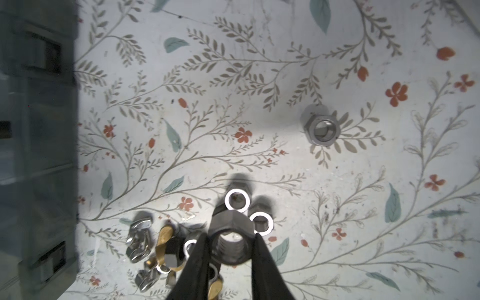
(1) Does the flanged nut at column 322, row 127 sit sideways between the silver nut at column 237, row 196 and the image's left edge?
A: yes B: no
Solution: B: no
(2) Drawing a vertical line through the silver nut at column 237, row 196, how many of the flanged nut at column 322, row 127 and the silver nut at column 237, row 196 lie strictly to its left in the picture: one or none?
A: one B: none
Solution: B: none
